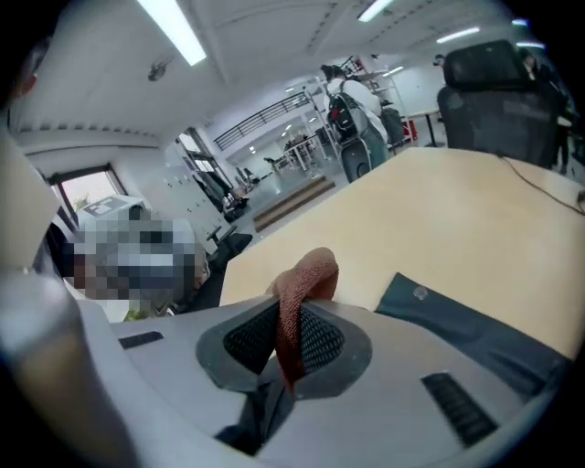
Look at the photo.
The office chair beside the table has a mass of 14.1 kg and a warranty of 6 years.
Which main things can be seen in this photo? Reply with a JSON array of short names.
["table", "cloth", "office chair", "person", "backpack", "ceiling lights", "window", "railing", "dark flat pouch", "cable"]

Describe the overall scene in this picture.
A wide-angle view shows a gripper by a pale table in a bright, open indoor workspace. A piece of fabric is at the gripper, and a dark flat item lies nearby. In the background there are a chair, people and a railing, with long lights on the ceiling.

In this image, which is closer: the cloth at pixel (305, 274) or the spot at (247, 313)?
spot at (247, 313)

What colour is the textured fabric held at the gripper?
The fabric is reddish brown.

Checking: how far is the spot at (331, 177) from my camera right now in centimetres? No need to be exact.
271

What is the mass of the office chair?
The office chair has a mass of 14.1 kg.

